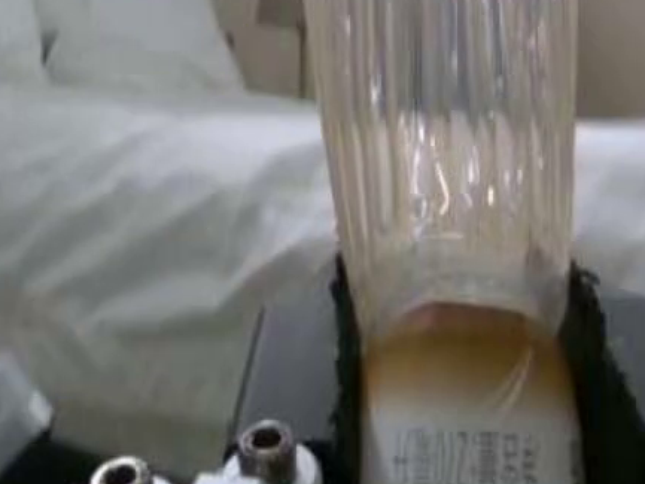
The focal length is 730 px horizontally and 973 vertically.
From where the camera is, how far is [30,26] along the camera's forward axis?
5.593 feet

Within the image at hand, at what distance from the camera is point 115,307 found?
1.919 ft

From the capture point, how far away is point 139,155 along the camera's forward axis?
24.58 inches

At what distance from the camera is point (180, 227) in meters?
0.564

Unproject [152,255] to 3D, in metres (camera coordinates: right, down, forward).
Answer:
(-0.130, 0.009, 0.573)

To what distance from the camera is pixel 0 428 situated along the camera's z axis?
0.251 meters

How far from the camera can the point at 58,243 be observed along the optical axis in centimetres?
62.3

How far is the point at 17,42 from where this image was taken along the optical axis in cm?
166.4

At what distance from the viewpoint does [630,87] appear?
3461mm

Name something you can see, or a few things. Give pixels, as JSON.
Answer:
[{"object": "clear plastic bottle", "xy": [438, 64]}]

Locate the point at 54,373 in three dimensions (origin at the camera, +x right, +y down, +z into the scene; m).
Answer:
(-0.220, 0.082, 0.612)

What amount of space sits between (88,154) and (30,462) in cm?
42.9
